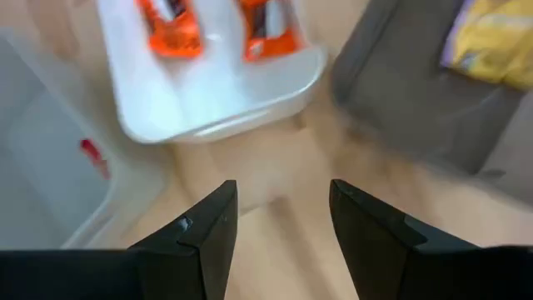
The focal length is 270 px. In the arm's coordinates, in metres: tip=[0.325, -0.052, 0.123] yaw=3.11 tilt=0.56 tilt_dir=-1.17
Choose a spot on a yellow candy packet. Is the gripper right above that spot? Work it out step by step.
Yellow candy packet: at (487, 52)
Spot straight below the gripper: (315, 191)
Error right in the picture ≈ 0.131 m
Error up in the picture ≈ 0.104 m
Picture right, in the arm's axes = (cos(yaw), sin(yaw)) = (cos(3.11), sin(3.11)) = (-1.000, 0.032)
Picture up, in the arm's axes = (-sin(yaw), cos(yaw)) = (-0.032, -1.000)
Move = error right * picture right + error up * picture up = 0.131 * (-1.000, 0.032) + 0.104 * (-0.032, -1.000) = (-0.134, -0.100) m
New position = tip + move = (0.325, -0.052) + (-0.134, -0.100) = (0.191, -0.152) m
Distance to move = sqrt((-0.134)^2 + (-0.100)^2) = 0.167 m
Lined up (within 0.02 m)? 0.167 >= 0.02, so no
